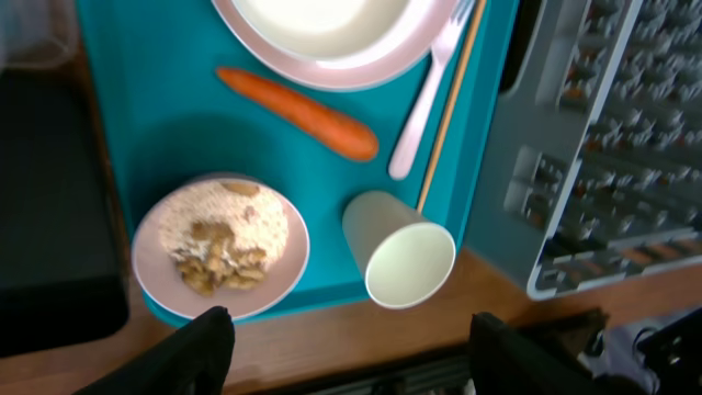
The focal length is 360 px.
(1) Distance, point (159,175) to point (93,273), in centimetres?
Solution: About 9.6 centimetres
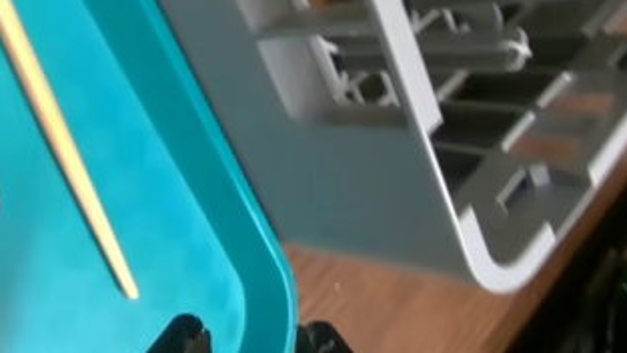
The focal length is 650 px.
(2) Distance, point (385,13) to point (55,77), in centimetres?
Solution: About 11.1 centimetres
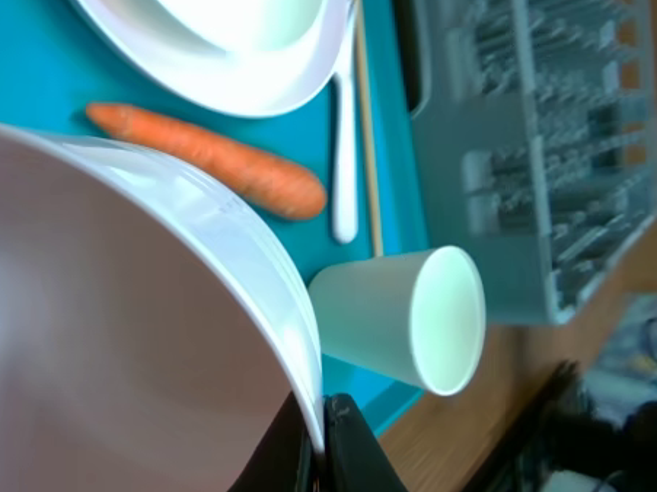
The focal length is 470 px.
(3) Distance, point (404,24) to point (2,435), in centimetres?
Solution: About 33.6 centimetres
